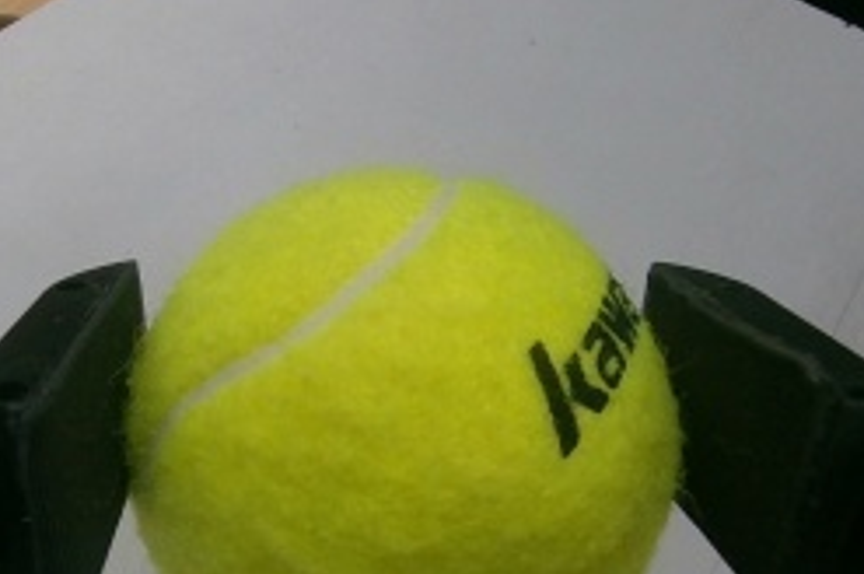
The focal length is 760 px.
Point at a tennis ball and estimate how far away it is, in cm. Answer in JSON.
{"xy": [400, 418], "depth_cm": 7.8}
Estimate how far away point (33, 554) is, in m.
0.08
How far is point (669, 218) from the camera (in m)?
0.27
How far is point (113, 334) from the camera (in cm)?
9.6
